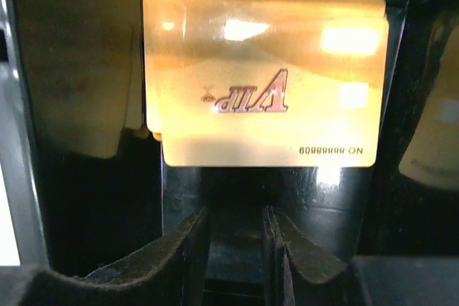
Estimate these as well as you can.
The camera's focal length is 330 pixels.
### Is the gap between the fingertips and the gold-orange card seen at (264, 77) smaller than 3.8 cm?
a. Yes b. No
b.

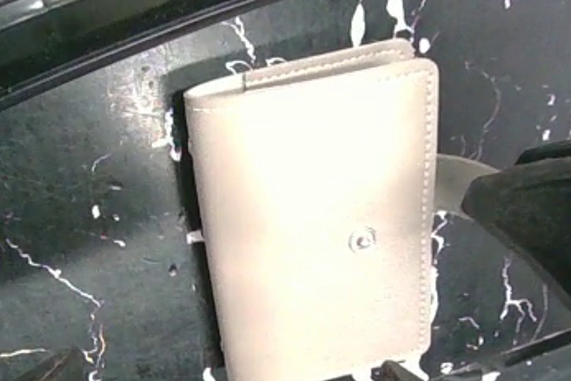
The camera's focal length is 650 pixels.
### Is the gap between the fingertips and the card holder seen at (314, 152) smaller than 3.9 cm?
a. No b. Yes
a.

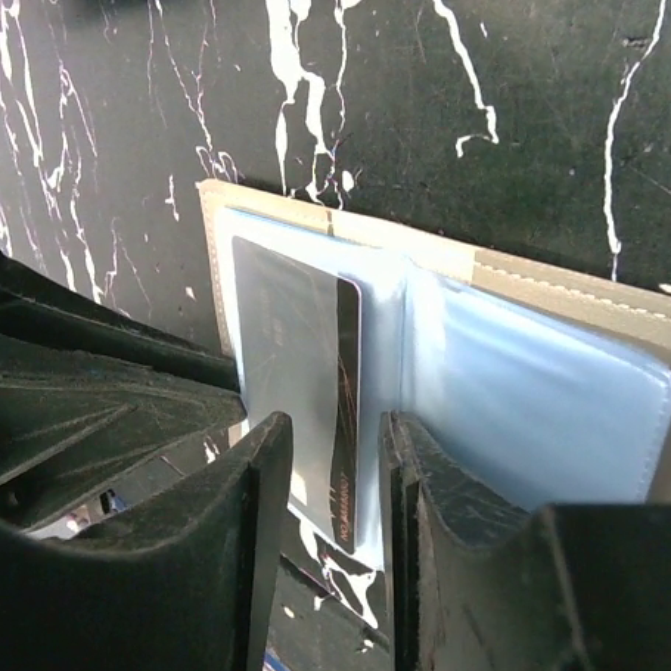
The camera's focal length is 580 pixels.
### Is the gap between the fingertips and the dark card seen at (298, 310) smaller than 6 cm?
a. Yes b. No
a.

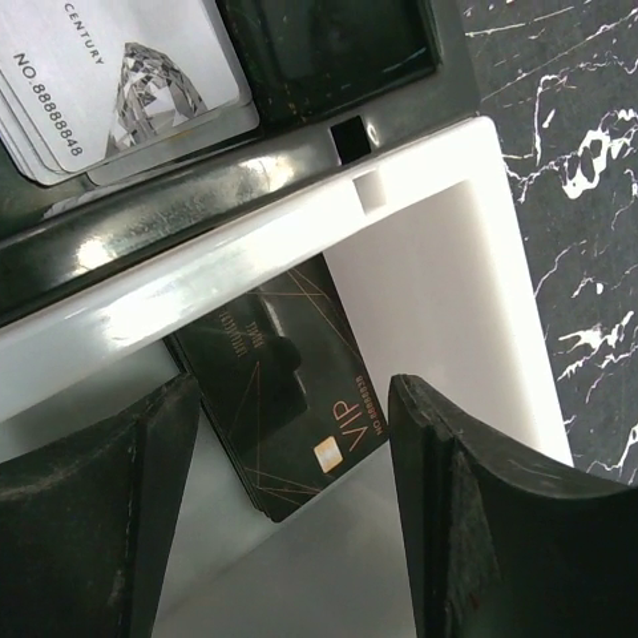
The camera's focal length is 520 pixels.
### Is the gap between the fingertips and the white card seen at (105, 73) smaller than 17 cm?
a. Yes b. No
a.

